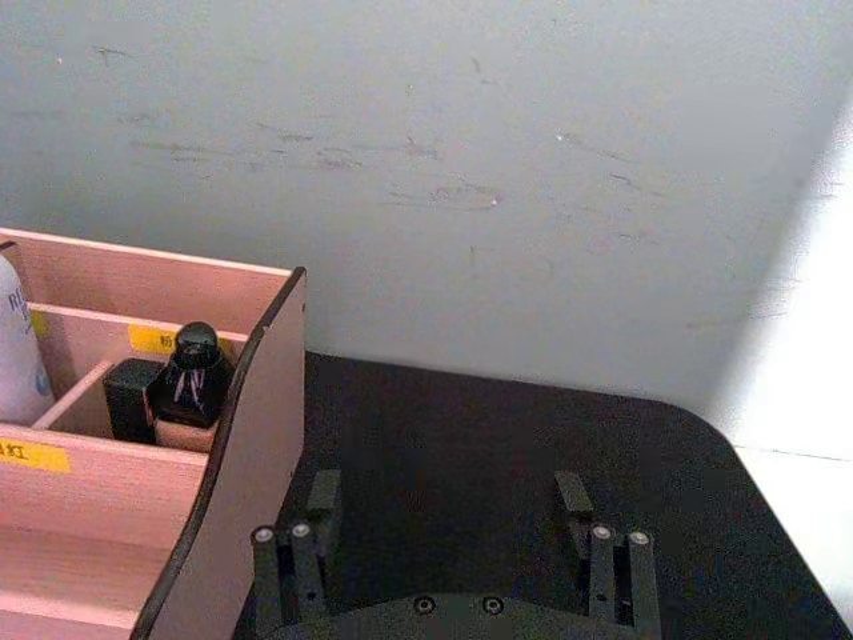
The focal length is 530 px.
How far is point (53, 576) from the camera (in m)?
0.222
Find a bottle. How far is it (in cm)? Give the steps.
Pixel: (188, 394)
Edges: (175, 422), (216, 337)
Size in the image = √((216 - 175)² + (422 - 337)²) = 94 px
Real size ≈ 4.0 cm
Depth = focal length · real size / size in the image = 530 · 4.0 / 94 = 22.6 cm
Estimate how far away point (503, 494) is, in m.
0.352
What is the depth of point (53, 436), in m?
0.209
